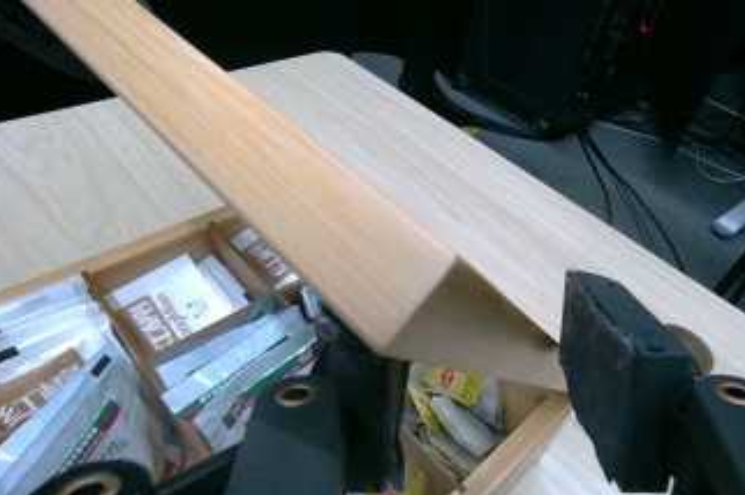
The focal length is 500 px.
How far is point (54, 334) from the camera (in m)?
0.247
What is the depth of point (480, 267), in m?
0.415
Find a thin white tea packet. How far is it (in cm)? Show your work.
Location: (288, 361)
Edge pixels: (206, 439), (314, 331)
Apparent size = sqrt((314 - 206)^2 + (439 - 331)^2) = 153 px
Actual size ≈ 6.6 cm
Distance from the camera = focal length * actual size / apparent size = 500 * 6.6 / 153 = 21.6 cm
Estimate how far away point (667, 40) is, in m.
1.865
